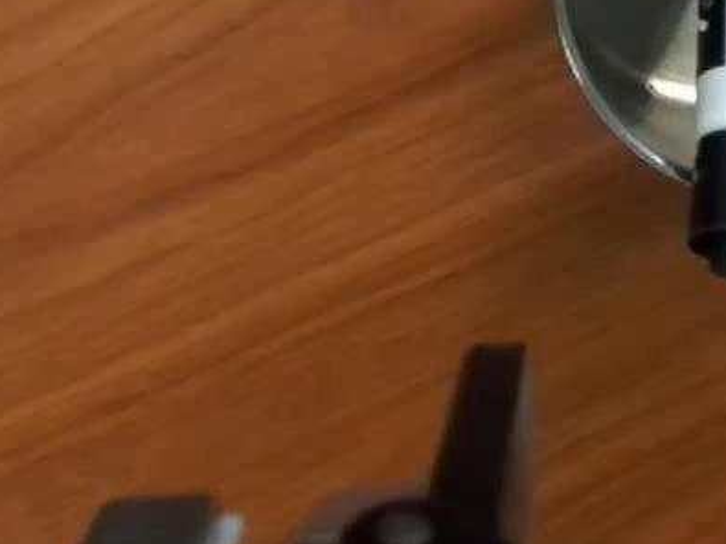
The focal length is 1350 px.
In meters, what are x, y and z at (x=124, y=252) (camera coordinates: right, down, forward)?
(-0.057, -0.005, 0.354)

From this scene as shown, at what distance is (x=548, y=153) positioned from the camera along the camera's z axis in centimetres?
33.8

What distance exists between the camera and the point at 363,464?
0.372 metres

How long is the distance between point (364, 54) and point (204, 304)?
7.6cm

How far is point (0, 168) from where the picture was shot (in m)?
0.348

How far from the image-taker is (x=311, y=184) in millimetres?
345

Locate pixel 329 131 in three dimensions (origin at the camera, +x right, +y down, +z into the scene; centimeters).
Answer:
(-0.7, -3.5, 34.0)

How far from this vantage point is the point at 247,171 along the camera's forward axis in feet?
1.132

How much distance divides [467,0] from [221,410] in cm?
12.5

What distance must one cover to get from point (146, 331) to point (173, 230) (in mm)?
28

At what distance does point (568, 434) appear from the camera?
36.6 centimetres

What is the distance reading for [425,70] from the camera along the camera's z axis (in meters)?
0.333

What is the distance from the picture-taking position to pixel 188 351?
363 millimetres

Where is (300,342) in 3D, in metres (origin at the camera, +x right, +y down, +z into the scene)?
(-0.015, 0.018, 0.360)

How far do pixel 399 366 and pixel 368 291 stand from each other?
0.074 ft

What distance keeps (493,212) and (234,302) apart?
0.069 metres

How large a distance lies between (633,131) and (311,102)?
93 millimetres

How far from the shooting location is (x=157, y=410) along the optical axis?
369 mm
